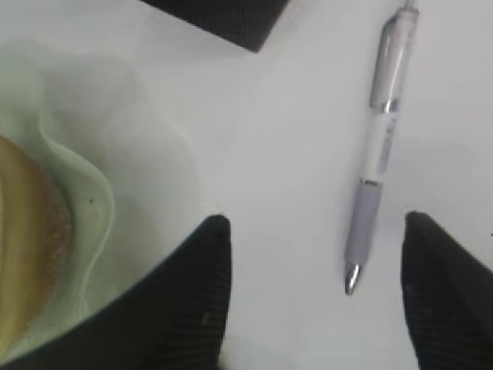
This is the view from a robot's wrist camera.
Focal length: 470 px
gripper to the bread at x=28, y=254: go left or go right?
In this image, the bread at x=28, y=254 sits on the gripper's left.
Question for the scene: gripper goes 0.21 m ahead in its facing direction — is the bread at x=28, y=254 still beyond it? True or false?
false
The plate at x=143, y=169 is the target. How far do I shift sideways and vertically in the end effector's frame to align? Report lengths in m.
The alignment correction needed for the plate at x=143, y=169 in the gripper frame is 0.095 m to the left and 0.047 m down.
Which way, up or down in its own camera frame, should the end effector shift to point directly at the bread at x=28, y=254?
In the camera picture, the jaws need to travel toward the bread at x=28, y=254 by going down.
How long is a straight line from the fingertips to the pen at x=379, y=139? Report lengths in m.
From the end effector fingertips to the pen at x=379, y=139 it is 0.110 m.
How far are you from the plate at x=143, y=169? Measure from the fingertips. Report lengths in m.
The distance separating the plate at x=143, y=169 from the fingertips is 0.174 m.
